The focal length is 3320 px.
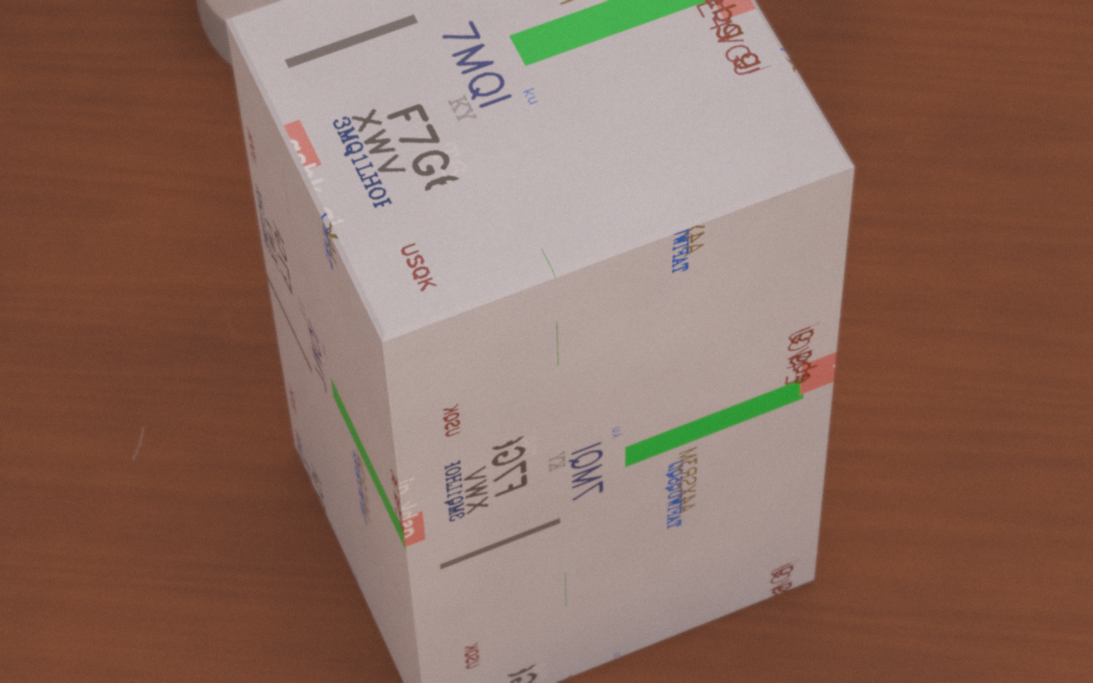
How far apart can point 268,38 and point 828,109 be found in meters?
0.18

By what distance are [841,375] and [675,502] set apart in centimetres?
8.2

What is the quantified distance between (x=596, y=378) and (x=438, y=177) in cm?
4.4

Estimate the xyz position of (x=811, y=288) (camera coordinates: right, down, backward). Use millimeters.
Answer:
(42, -8, -528)

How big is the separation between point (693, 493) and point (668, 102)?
8.5 centimetres

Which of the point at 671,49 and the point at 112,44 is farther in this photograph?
the point at 112,44

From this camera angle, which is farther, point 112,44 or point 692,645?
point 112,44

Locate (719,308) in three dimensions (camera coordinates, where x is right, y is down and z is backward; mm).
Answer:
(27, -5, -521)

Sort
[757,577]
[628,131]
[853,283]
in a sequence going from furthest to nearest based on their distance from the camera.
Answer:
[853,283] → [757,577] → [628,131]

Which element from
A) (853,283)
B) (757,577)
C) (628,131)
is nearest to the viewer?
(628,131)

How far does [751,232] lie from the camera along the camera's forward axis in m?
0.51

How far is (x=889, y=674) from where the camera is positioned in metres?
0.60

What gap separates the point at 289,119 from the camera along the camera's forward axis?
20.08 inches

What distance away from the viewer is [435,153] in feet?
1.66

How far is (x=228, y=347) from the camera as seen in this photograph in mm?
645

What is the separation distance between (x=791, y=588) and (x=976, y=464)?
0.146ft

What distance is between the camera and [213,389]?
640 mm

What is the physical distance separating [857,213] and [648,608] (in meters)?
0.11

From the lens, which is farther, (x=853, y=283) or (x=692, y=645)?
(x=853, y=283)

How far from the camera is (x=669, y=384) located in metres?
0.53

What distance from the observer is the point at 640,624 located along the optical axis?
1.964 ft

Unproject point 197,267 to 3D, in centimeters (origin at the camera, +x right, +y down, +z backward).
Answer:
(-6.9, -1.5, -65.5)

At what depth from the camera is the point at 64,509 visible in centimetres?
62.6
